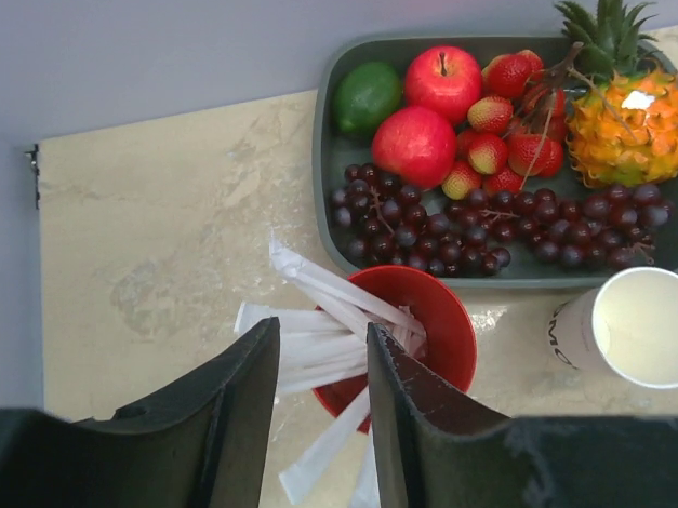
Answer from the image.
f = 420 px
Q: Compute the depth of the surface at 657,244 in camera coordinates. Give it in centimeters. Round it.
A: It's 39 centimeters away.
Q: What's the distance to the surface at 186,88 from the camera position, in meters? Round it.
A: Around 0.44 meters.
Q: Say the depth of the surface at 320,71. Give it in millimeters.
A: I'd say 453 millimeters.
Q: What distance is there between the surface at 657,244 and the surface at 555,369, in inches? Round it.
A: 6 inches
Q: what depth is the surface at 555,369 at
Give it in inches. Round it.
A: Depth: 16 inches.
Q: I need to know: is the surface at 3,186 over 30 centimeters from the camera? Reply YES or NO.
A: YES
